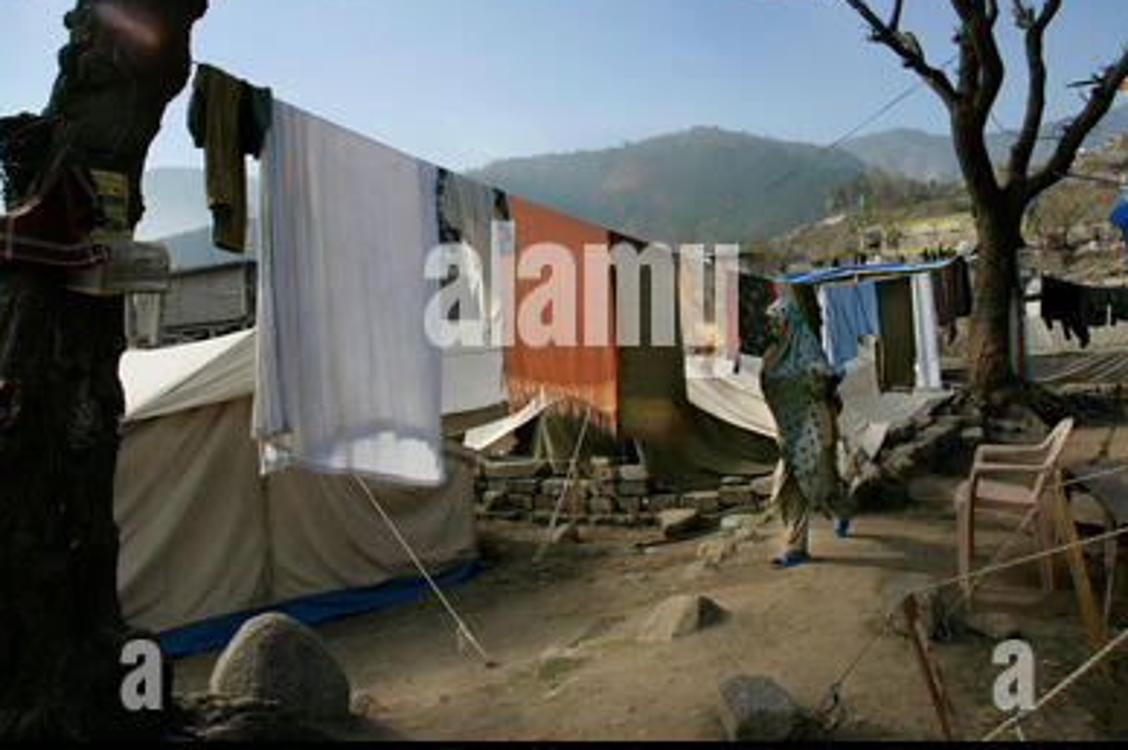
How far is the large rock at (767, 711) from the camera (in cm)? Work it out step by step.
Edges: (720, 711), (804, 711)
Actual size ≈ 31.5 cm
Apparent size = 804 − 720 = 84 px
Focal length ≈ 750 px
Distance = focal length × actual size ÷ apparent size = 750 × 31.5 ÷ 84 = 281.2 cm
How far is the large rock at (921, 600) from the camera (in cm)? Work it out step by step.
Edges: (926, 573), (926, 639)
Actual size ≈ 31.8 cm
Apparent size = 639 − 573 = 66 px
Distance = focal length × actual size ÷ apparent size = 750 × 31.8 ÷ 66 = 361.4 cm
